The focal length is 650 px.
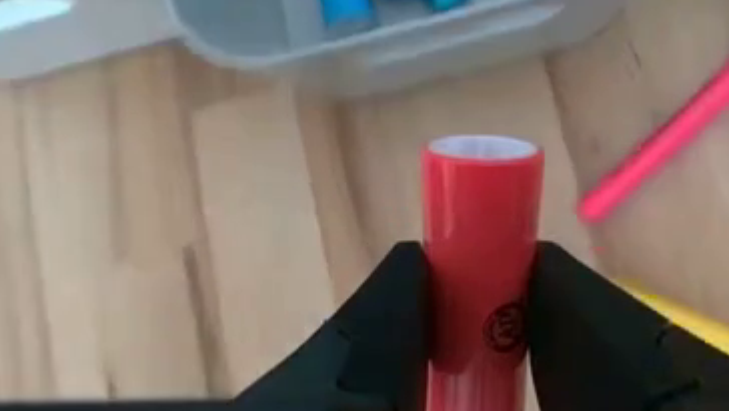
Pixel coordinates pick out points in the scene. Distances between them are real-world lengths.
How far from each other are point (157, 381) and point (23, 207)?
3.46 inches

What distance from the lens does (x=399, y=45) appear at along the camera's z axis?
167 mm

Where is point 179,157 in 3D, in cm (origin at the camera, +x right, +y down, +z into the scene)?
(-7.0, -1.9, 25.3)

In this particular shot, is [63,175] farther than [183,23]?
Yes

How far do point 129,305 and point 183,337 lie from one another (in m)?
0.025

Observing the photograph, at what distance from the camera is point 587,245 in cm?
21.6

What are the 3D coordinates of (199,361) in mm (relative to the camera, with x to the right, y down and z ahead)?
(-60, 57, 246)

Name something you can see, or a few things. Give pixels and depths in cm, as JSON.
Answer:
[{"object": "red marker", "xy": [479, 279], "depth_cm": 9.1}]

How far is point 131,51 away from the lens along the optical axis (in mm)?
260

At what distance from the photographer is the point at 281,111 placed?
0.244 metres

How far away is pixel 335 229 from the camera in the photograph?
237 millimetres

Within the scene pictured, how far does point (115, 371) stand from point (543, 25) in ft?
0.647

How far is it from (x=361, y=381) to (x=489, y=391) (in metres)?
0.038

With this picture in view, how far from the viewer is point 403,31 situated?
0.155 meters

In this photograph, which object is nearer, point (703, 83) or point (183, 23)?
point (183, 23)

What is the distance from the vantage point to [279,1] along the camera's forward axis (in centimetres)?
24.0

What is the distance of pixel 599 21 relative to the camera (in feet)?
0.649

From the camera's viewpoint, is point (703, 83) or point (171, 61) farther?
point (171, 61)
